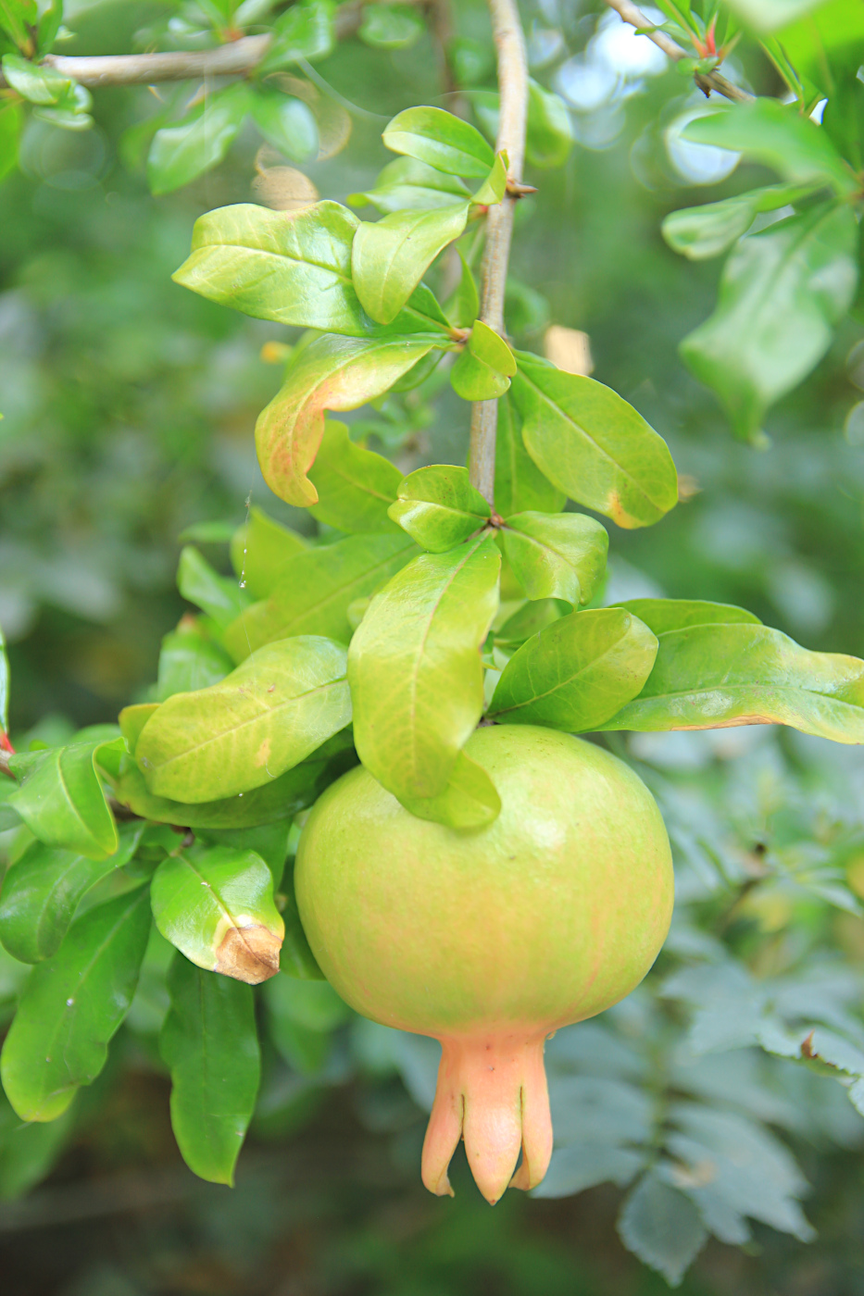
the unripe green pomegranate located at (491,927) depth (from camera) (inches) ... 8
